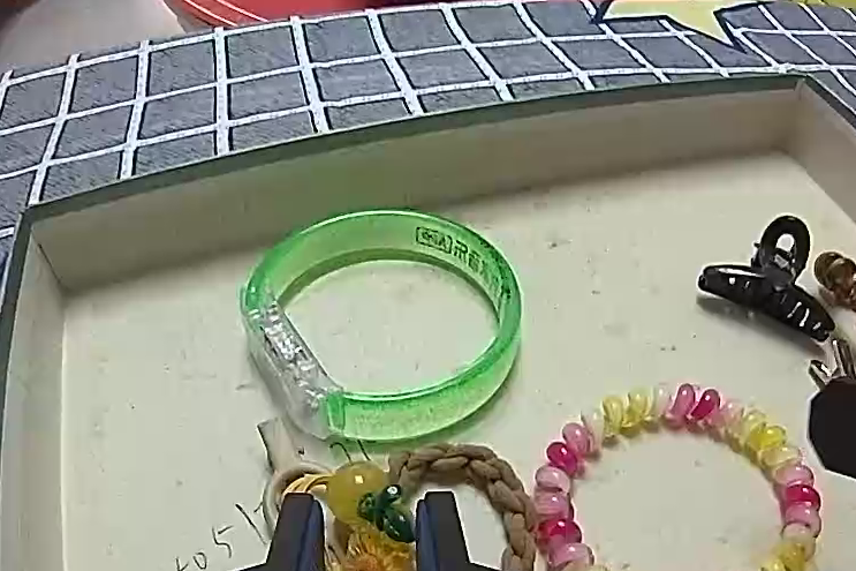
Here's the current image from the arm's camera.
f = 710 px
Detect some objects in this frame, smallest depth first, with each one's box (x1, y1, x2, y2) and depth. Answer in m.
green plastic bracelet: [241, 210, 521, 443], 0.171 m
black hair claw clip: [698, 216, 835, 340], 0.183 m

